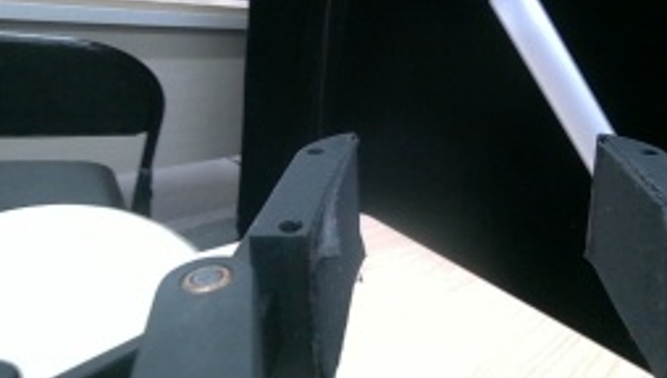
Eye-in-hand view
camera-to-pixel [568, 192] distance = 50 in.
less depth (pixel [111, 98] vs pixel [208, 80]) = Pixel [111, 98].
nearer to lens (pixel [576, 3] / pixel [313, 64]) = Pixel [576, 3].
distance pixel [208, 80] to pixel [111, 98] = 34 in.
